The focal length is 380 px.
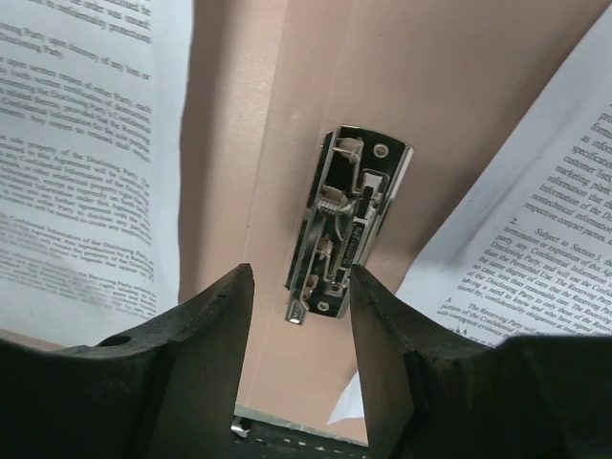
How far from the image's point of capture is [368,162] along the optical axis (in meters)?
0.15

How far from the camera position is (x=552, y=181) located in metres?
0.14

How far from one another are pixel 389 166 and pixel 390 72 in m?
0.04

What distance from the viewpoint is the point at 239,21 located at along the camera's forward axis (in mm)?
130

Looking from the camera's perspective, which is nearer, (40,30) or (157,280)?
(40,30)

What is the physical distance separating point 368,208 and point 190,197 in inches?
3.14

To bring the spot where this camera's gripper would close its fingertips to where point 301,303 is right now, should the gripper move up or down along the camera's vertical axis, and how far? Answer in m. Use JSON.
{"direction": "down", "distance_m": 0.021}

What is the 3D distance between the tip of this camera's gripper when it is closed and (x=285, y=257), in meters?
0.03

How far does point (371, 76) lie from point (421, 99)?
20 millimetres

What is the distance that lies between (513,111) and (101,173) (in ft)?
0.57

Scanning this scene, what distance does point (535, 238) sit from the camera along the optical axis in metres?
0.16

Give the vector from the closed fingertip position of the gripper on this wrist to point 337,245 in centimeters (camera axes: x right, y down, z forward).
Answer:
(1.6, -1.0, 2.1)

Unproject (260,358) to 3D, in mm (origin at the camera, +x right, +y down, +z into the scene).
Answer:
(-32, 78, 224)

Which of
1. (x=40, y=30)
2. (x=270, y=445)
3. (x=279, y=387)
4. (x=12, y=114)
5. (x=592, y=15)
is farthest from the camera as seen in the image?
(x=270, y=445)

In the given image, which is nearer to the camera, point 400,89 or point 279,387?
point 400,89

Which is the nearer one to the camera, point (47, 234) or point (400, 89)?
point (400, 89)

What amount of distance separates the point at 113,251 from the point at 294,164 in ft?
0.37

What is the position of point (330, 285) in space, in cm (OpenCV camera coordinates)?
(0.8, 2.8, 18.4)

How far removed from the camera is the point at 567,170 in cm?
14.1

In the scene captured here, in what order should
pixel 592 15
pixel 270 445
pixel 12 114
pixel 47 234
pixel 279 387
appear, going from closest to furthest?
pixel 592 15 < pixel 12 114 < pixel 47 234 < pixel 279 387 < pixel 270 445

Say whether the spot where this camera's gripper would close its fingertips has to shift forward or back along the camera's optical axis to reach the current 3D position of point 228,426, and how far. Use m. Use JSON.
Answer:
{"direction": "back", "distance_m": 0.039}

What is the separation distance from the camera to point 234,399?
120 millimetres

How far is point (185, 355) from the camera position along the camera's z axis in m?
0.07

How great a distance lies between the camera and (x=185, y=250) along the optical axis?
18.6 cm

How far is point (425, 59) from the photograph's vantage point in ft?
0.42

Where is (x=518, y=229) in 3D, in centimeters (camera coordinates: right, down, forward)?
(8.6, 0.1, 15.7)

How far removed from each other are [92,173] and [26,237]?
2.58 inches
